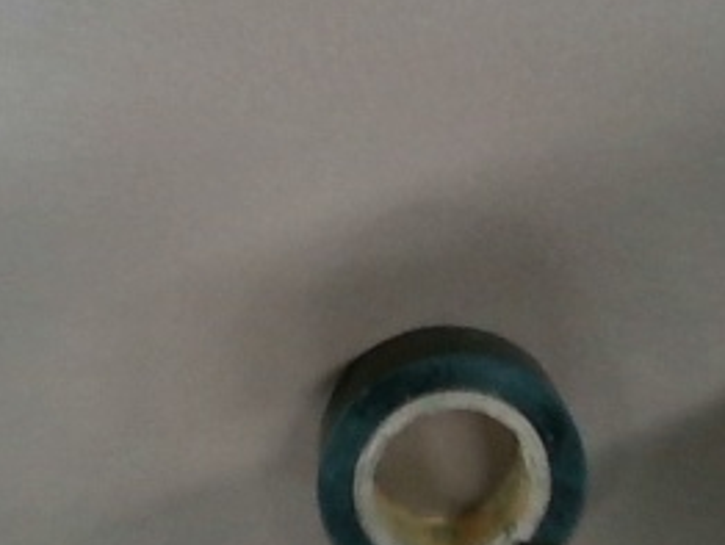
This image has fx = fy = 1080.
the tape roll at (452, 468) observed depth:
9 in
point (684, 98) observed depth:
8 in
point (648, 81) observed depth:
8 in
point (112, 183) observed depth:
8 in
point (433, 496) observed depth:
9 in
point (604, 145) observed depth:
8 in
